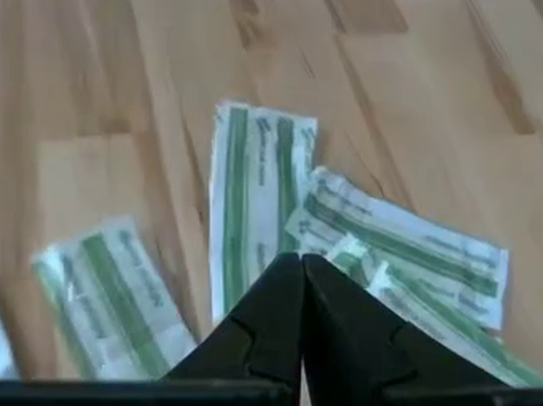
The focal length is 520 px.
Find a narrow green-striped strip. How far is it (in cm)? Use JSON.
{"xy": [394, 245], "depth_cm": 19.6}
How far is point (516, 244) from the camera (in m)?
0.21
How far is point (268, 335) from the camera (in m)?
0.07
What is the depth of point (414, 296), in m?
0.19
